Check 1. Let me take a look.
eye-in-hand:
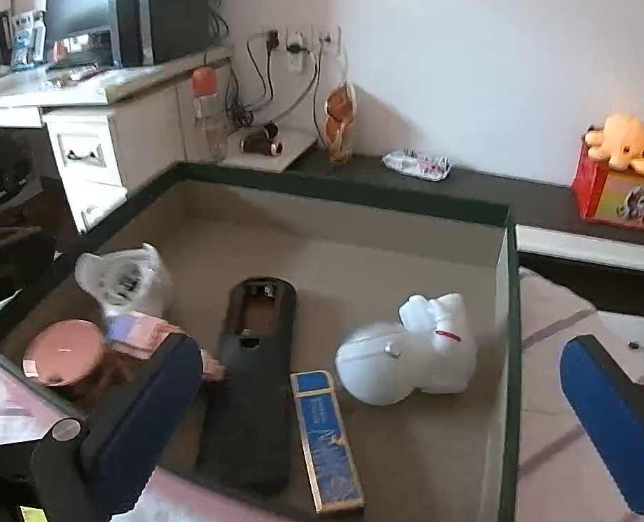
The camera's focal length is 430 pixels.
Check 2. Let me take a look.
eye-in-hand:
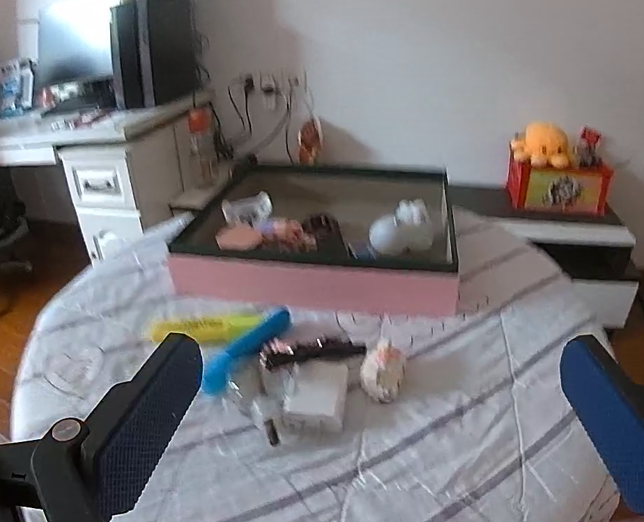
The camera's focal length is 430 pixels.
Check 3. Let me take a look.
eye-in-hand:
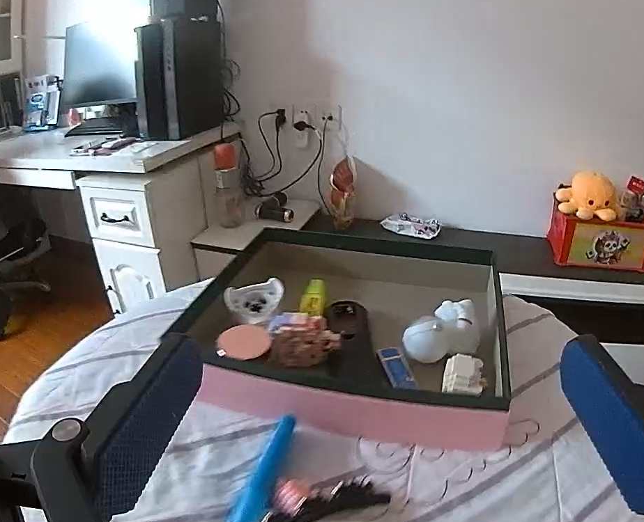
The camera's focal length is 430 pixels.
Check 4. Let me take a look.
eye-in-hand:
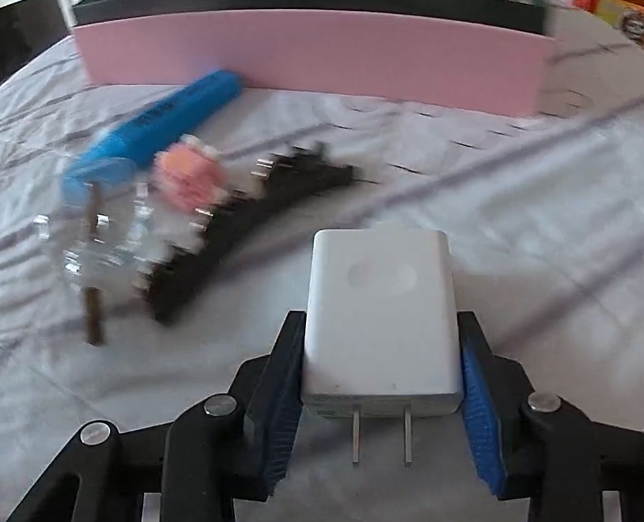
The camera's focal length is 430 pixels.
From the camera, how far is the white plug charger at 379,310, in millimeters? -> 104
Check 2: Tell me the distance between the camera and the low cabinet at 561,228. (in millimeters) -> 1118
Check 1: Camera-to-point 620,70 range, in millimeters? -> 850
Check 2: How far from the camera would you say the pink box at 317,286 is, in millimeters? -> 384
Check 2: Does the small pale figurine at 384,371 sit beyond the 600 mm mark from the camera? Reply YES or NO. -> NO
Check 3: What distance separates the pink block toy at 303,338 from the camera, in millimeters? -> 360
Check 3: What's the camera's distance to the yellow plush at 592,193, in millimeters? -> 1013
